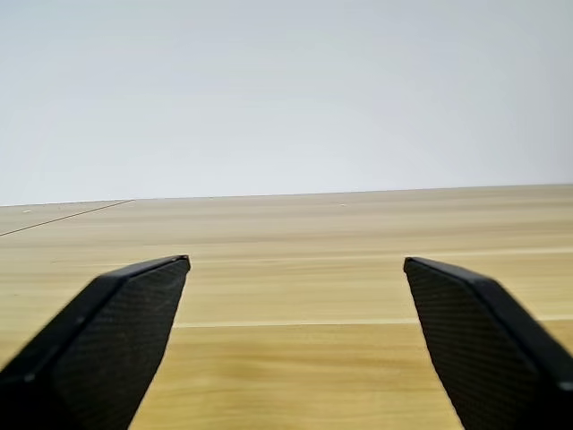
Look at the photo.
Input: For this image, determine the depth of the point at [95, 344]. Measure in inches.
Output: That's 2.2 inches.
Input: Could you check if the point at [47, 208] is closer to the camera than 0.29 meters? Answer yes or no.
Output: No
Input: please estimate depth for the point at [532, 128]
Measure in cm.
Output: It's about 56.8 centimeters away.
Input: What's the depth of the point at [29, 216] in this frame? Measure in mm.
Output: 546 millimeters from the camera.
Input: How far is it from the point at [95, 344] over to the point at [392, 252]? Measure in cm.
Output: My estimate is 30.7 centimeters.
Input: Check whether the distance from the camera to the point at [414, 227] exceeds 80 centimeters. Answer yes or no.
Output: No
